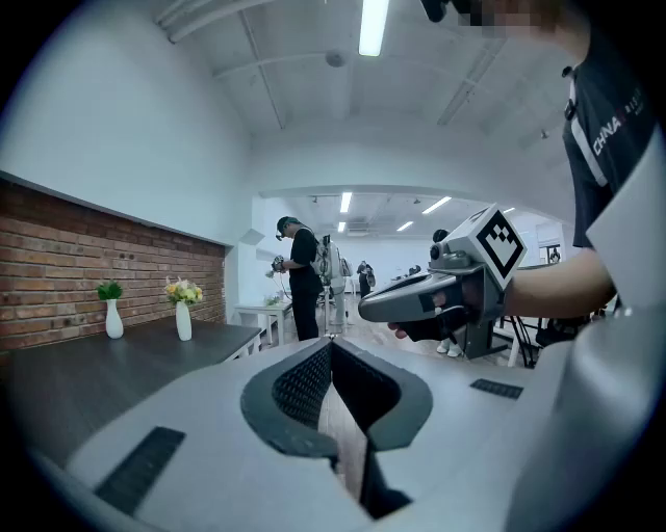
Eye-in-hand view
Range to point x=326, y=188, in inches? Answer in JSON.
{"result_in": 73.2}
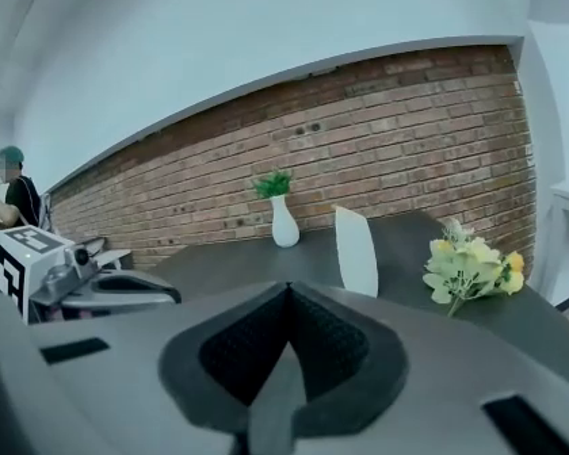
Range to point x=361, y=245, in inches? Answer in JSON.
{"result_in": 14.9}
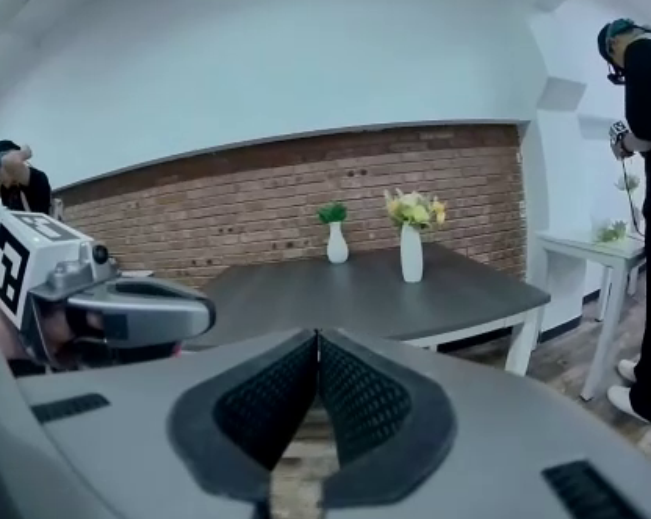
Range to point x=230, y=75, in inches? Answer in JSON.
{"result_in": 37.8}
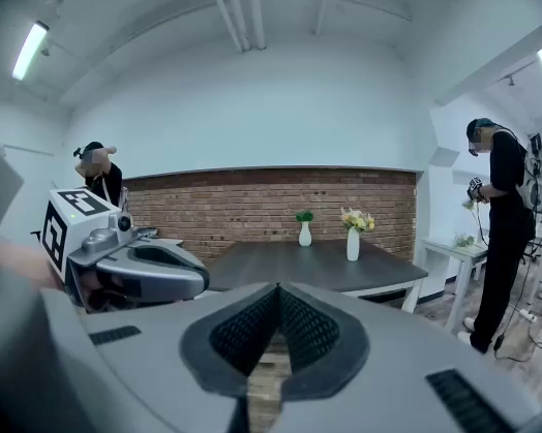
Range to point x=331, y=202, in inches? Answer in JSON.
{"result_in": 53.9}
